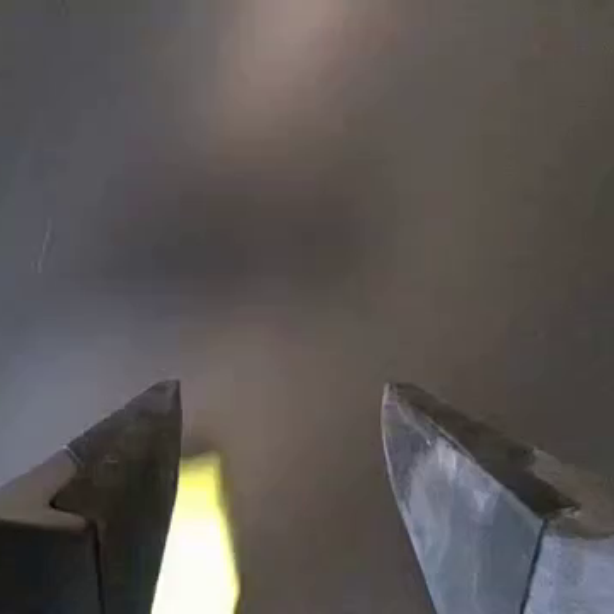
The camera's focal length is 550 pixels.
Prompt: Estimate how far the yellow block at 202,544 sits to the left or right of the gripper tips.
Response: left 2.3cm

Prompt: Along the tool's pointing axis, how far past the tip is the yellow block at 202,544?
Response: 5.9cm

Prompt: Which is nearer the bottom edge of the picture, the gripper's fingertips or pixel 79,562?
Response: pixel 79,562

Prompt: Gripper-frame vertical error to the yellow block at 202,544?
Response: down 8.9cm

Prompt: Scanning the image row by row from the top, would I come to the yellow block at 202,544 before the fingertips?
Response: no

